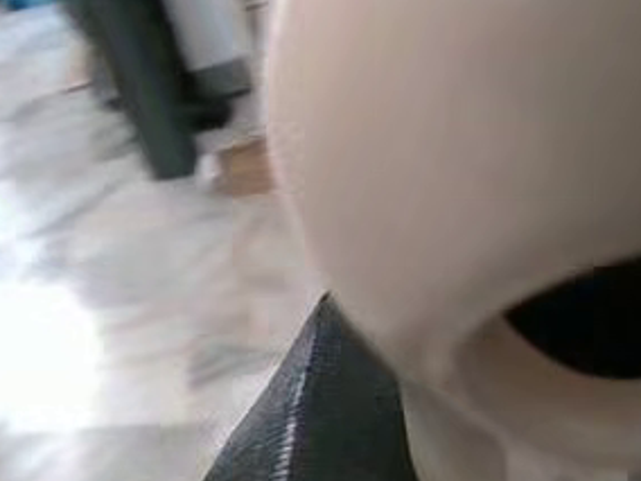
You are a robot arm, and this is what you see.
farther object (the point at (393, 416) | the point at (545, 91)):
the point at (393, 416)
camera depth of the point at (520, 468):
5.6 cm
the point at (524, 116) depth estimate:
4.5 cm
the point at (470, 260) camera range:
5.0 cm
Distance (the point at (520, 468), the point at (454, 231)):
1.7 cm
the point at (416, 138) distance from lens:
4.8 cm
